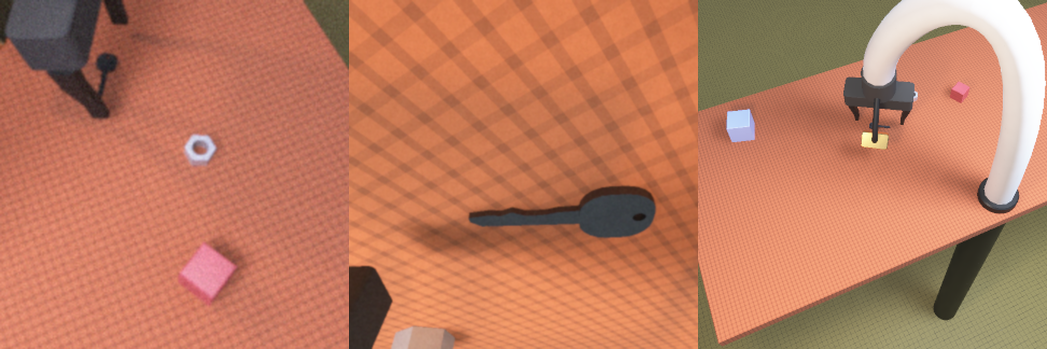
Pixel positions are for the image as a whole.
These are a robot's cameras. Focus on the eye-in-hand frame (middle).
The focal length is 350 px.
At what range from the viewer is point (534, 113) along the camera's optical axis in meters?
0.076

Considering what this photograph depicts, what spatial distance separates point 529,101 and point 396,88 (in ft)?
0.087

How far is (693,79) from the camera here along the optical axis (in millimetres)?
66

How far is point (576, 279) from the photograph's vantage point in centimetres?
13.8

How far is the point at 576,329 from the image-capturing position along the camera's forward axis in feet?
0.603

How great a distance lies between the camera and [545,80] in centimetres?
7.0

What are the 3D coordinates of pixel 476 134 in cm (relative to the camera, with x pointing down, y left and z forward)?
(-0.9, 1.0, 8.2)

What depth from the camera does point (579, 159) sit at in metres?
0.086

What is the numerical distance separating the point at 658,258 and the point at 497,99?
86 millimetres

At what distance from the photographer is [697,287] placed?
0.460ft

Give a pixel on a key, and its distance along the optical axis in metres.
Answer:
(590, 213), 0.098 metres

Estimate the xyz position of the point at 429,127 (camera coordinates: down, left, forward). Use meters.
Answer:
(-0.010, 0.020, 0.081)

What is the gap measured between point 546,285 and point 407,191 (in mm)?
72

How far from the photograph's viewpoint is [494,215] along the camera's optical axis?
0.102 m
